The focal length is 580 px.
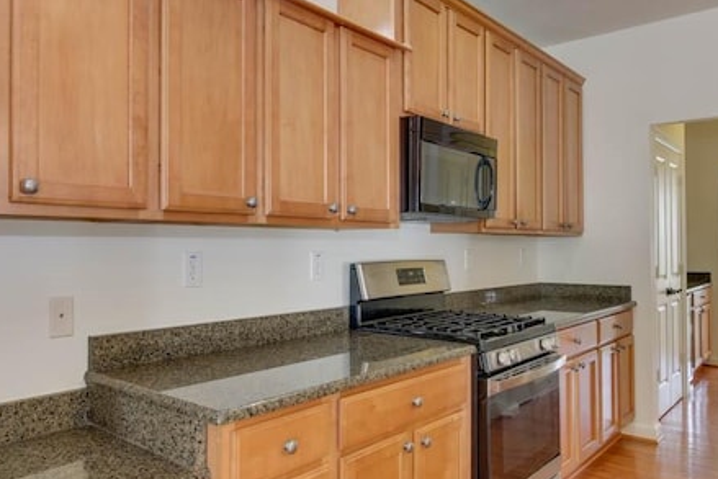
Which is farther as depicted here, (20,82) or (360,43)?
(360,43)

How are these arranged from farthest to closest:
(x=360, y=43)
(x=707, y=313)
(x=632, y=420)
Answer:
1. (x=707, y=313)
2. (x=632, y=420)
3. (x=360, y=43)

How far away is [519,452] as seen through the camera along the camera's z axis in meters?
2.57

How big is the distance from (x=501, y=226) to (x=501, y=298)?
2.89 feet

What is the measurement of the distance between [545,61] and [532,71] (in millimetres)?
209

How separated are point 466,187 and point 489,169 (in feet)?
0.90

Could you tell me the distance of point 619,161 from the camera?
14.3ft

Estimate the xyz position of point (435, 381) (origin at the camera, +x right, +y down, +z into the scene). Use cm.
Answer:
(27, 51, 213)

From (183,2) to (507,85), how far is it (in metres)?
2.23

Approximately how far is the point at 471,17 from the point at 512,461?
2099 mm

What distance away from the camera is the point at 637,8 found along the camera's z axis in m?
3.88

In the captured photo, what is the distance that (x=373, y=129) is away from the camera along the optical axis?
91.6 inches

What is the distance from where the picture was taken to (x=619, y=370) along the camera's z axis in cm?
402

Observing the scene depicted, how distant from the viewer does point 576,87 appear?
433 centimetres

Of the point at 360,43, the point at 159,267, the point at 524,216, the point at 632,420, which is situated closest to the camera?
the point at 159,267

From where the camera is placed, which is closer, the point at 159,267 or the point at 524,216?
the point at 159,267

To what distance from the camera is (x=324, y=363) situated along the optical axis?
6.31ft

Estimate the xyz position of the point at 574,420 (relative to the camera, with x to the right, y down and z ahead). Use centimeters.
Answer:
(116, 99, 332)

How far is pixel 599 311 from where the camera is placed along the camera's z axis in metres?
3.64

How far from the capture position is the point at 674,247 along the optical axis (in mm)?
4866

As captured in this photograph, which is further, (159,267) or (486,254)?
(486,254)

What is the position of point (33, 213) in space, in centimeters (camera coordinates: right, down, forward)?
(-75, -6, 126)

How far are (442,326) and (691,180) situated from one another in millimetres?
5531
